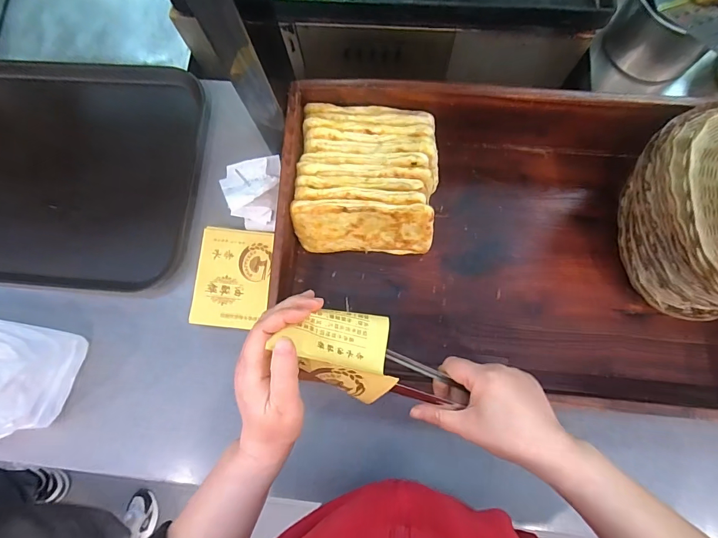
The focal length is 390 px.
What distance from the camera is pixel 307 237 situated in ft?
1.71

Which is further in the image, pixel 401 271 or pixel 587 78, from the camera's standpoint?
pixel 587 78

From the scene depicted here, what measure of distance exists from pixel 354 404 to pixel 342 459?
7.2cm

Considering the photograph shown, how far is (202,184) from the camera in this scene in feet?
1.94

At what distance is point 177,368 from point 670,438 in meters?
0.66

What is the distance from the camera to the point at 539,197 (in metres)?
0.56

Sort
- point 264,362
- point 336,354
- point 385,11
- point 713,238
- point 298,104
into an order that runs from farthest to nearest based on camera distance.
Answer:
point 385,11, point 298,104, point 713,238, point 336,354, point 264,362

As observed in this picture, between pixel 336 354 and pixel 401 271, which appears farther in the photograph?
pixel 401 271

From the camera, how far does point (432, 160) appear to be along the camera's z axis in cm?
49.9

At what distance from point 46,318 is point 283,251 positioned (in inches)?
14.73

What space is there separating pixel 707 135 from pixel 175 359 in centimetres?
68.6

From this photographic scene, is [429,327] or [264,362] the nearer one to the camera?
[264,362]

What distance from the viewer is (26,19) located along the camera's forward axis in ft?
2.26

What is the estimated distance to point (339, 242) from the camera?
0.53 m

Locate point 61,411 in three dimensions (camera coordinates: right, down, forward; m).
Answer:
(-0.403, 0.193, 0.530)

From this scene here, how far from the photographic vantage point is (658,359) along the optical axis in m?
0.50

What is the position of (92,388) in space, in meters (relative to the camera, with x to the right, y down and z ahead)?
(-0.367, 0.165, 0.538)

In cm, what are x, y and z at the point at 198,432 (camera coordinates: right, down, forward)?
(-21.9, 22.4, 53.5)

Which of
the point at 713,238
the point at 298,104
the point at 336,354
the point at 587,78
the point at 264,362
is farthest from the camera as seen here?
the point at 587,78

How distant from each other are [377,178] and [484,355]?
0.27 meters

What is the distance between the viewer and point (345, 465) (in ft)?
1.73

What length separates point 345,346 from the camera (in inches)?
13.10

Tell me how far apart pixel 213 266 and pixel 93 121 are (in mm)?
303
